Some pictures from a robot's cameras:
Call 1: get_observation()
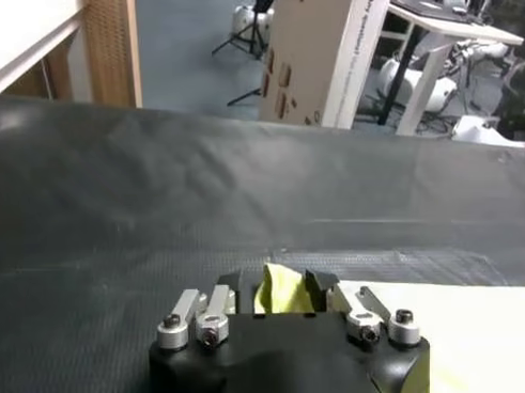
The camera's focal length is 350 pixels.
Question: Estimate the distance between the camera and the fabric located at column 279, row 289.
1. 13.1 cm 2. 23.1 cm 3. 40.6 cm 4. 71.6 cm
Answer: 2

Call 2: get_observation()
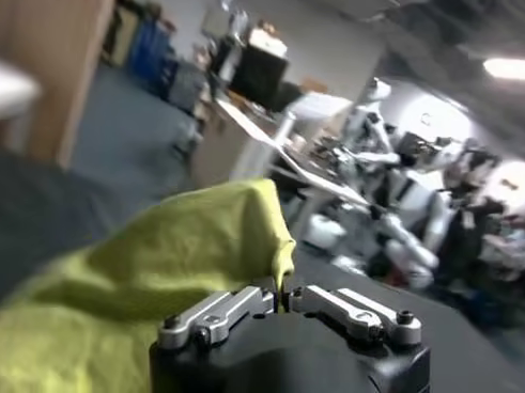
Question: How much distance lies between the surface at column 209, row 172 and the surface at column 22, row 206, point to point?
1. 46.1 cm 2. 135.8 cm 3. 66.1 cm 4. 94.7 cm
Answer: 4

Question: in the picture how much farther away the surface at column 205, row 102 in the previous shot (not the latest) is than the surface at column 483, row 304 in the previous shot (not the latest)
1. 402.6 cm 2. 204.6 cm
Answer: 2

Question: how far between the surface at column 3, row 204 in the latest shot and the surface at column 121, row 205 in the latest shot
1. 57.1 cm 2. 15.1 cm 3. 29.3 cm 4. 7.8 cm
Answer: 2

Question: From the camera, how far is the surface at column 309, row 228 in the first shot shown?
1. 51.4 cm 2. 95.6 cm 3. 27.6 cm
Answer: 3

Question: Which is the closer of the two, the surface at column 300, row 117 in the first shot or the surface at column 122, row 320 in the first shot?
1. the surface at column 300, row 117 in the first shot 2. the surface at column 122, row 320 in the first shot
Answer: 2

